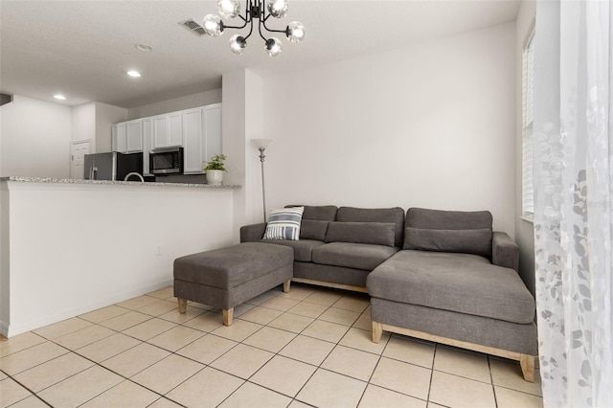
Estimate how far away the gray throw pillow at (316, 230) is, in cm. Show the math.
Edge pixels: (299, 230), (327, 230)
True size: about 33.0 cm
Size in the image = 327 - 299 = 28 px
Focal length: about 290 px
Distance from the camera = focal length * true size / size in the image = 290 * 33.0 / 28 = 341.8 cm
